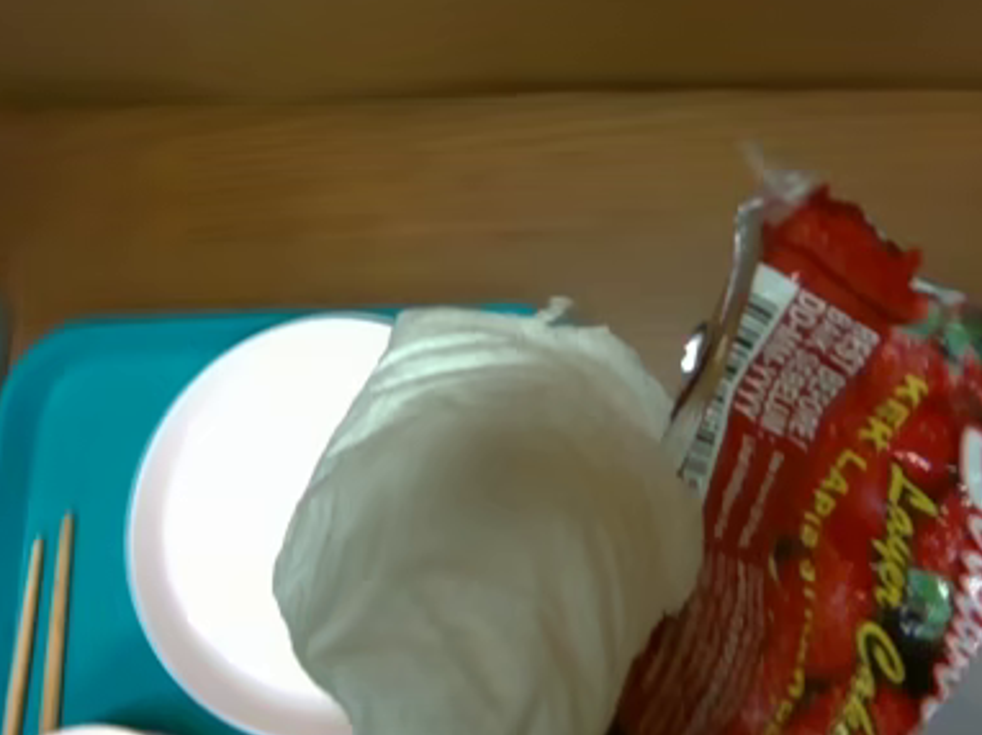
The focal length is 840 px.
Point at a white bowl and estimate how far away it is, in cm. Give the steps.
Pixel: (250, 422)
Endpoints: (233, 722), (267, 330)
Apparent size = √((267 - 233)² + (722 - 330)²) = 393 px
Actual size ≈ 17.7 cm
Distance = focal length · actual size / apparent size = 840 · 17.7 / 393 = 37.8 cm
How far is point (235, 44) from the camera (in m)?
0.401
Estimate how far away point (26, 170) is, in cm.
46.8
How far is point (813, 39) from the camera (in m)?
0.371
